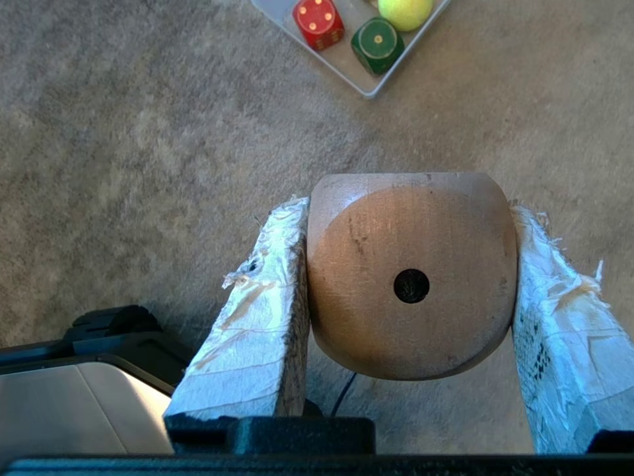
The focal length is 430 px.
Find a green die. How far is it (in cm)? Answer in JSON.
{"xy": [376, 41], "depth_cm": 49.1}
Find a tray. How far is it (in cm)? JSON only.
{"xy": [340, 63], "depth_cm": 53.6}
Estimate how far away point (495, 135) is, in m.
0.548
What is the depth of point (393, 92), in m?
0.544
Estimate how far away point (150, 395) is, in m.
0.331
